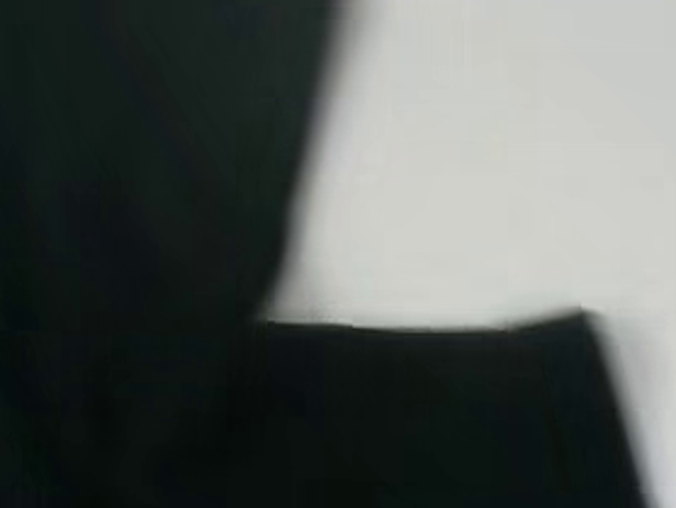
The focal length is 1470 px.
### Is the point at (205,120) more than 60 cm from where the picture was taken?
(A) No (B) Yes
A

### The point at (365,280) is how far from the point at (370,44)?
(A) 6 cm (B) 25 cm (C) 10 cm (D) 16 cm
A

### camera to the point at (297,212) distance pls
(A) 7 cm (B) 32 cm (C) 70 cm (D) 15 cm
B

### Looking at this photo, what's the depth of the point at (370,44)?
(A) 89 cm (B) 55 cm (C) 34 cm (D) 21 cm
C

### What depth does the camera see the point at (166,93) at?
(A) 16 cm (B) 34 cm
B

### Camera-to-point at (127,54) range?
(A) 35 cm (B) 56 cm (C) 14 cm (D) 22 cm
A

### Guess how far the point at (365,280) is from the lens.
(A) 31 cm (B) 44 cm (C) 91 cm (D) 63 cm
A

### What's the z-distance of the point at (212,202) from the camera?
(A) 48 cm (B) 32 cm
B

